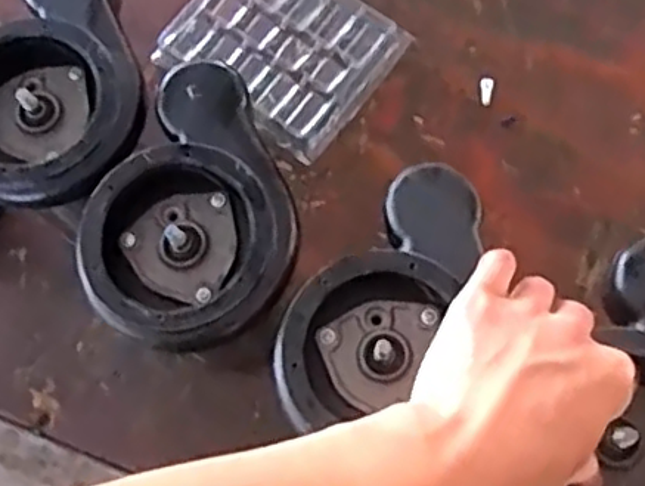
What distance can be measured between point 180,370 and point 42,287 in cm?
15.2

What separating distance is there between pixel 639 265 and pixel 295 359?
0.633 ft

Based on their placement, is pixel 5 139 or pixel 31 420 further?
pixel 31 420

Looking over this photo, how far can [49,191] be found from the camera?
1.630ft

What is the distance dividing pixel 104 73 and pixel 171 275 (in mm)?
133

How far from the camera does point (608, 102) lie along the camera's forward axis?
0.69 meters

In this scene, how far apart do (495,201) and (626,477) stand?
280mm

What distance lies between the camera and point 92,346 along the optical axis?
25.89 inches

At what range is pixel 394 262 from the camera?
1.502 ft

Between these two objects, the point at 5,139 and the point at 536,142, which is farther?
the point at 536,142

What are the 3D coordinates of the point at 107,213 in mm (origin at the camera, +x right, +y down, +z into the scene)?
(-122, -17, 478)

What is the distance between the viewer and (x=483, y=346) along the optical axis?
0.37 m

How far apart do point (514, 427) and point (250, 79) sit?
1.431 ft

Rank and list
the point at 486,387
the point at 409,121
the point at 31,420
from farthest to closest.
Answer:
the point at 409,121
the point at 31,420
the point at 486,387

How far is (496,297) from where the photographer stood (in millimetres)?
391

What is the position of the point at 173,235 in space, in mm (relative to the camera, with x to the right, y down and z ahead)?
(-84, -4, 474)

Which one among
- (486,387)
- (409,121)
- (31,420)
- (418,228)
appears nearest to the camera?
(486,387)

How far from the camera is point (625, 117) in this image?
2.244 feet

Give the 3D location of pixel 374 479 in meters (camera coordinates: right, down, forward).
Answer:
(0.019, 0.087, 0.312)

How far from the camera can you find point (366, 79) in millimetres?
697

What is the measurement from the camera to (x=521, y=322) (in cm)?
37.9

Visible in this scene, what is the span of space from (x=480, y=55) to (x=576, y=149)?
0.11 metres
